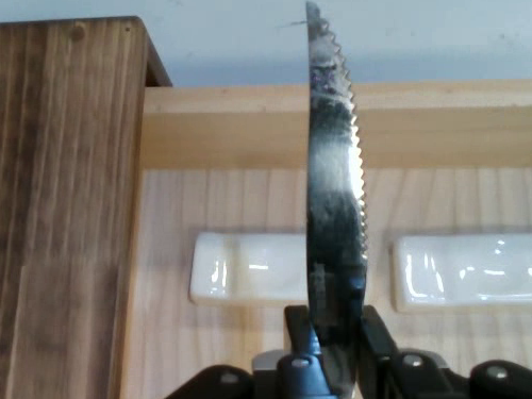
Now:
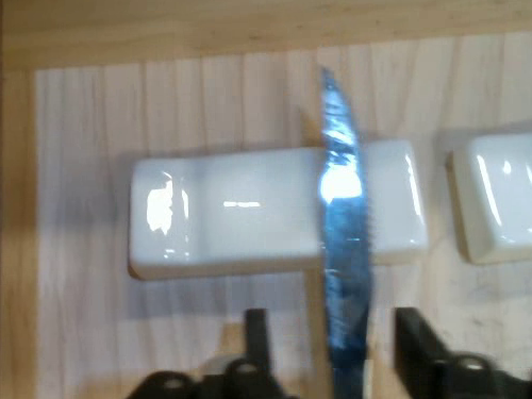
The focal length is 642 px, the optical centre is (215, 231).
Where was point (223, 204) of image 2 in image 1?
[249, 265]
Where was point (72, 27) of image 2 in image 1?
[168, 152]
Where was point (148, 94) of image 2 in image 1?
[209, 189]
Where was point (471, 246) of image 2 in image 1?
[397, 301]
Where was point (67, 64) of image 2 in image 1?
[162, 168]
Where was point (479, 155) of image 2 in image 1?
[404, 247]
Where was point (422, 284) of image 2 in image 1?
hidden
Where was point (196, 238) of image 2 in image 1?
[230, 283]
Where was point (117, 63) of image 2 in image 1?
[192, 169]
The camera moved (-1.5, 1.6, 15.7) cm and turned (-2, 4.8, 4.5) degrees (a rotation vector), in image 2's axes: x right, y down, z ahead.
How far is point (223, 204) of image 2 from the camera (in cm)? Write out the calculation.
In image 1: (249, 265)
Lens distortion: small
With the camera's turn undone = (249, 265) rotated by (2, -4.8, -4.5) degrees = (197, 242)
Parallax in y = 242 - 204 = 38 px
Pixels from centre = 242 - 231 = 11 px
Depth = (focal length · move down - pixels from centre · move ahead) / parallax = (642 · 1.6 - 11 · 15.7) / 38 = (1027.2 - 172.7) / 38 = 854.5 / 38 = 22.5 cm
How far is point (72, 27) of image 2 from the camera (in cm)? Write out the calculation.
In image 1: (168, 152)
Lens distortion: small
With the camera's turn undone = (168, 152) rotated by (2, -4.8, -4.5) degrees = (106, 134)
Parallax in y = 134 - 27 = 107 px
Pixels from centre = 134 - 231 = -97 px
Depth = (focal length · move down - pixels from centre · move ahead) / parallax = (642 · 1.6 - (-97) · 15.7) / 107 = (1027.2 - (-1522.9)) / 107 = 2550.1 / 107 = 23.8 cm
